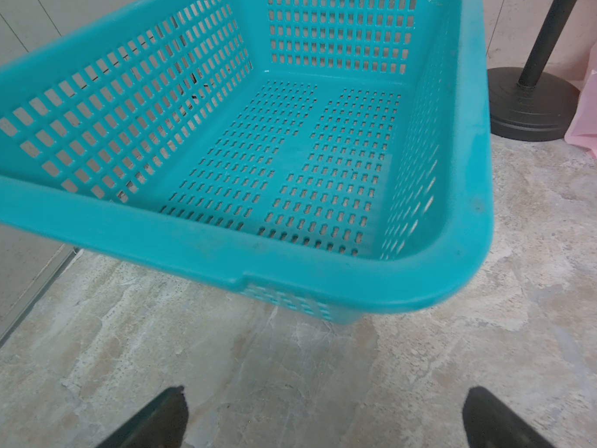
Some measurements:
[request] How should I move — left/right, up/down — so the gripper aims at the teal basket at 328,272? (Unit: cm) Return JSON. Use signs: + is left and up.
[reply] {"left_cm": 0.0, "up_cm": 4.6}
